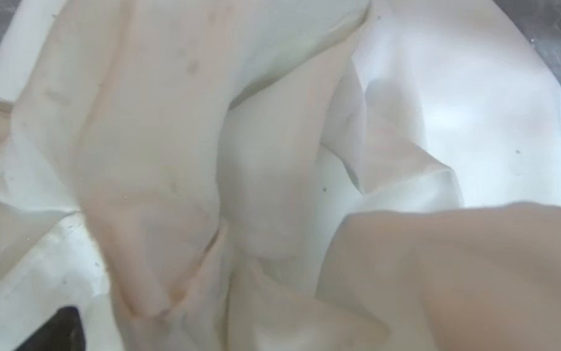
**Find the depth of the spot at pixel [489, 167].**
18 cm

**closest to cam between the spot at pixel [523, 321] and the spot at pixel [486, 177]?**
the spot at pixel [523, 321]

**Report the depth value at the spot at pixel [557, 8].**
18 cm

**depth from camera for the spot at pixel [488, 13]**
17 cm

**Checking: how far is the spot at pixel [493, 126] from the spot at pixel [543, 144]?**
2 cm

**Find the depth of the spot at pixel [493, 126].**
17 cm

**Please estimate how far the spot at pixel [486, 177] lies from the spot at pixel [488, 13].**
7 cm

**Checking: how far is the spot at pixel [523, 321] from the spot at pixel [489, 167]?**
9 cm

